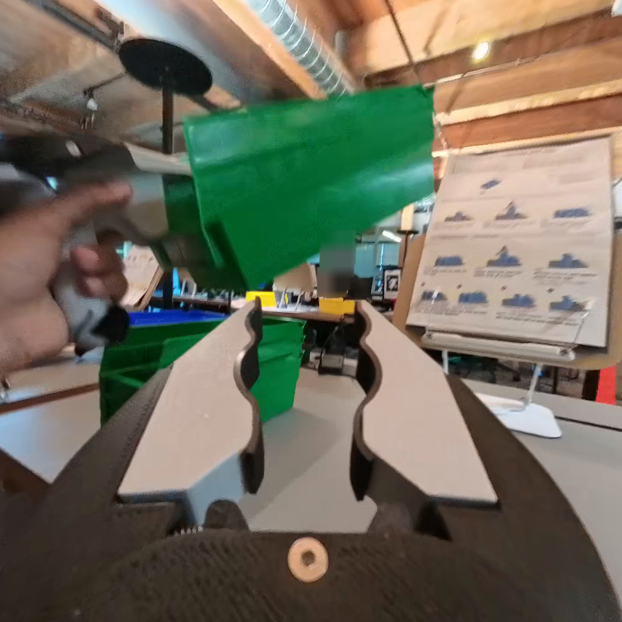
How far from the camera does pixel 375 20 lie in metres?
3.39

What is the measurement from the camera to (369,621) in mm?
41

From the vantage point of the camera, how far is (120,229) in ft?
0.81

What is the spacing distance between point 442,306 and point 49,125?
6.53 meters

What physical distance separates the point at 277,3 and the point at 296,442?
279.0 cm

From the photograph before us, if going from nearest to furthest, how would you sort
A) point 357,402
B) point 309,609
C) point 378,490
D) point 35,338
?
point 309,609 < point 378,490 < point 35,338 < point 357,402

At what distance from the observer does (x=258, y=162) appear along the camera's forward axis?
0.21m

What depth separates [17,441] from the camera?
416mm

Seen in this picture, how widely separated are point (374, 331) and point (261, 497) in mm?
301

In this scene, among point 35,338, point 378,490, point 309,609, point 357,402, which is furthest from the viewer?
point 357,402

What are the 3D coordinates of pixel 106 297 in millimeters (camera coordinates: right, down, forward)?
(-137, -7, 224)

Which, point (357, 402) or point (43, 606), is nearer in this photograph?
point (43, 606)

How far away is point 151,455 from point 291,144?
209 millimetres

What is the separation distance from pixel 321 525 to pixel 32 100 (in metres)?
7.01

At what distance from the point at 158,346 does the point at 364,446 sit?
42.0cm

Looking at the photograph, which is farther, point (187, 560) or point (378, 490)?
point (378, 490)

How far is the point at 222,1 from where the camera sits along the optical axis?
8.250ft

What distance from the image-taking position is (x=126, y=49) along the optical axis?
1.51 m

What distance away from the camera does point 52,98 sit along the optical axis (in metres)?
5.01

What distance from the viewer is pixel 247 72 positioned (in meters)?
2.90

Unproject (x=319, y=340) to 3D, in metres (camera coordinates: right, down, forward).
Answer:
(0.069, 0.241, 2.396)

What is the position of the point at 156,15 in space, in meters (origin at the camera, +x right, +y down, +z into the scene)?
(-0.950, -1.794, 2.169)

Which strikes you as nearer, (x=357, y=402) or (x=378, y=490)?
(x=378, y=490)
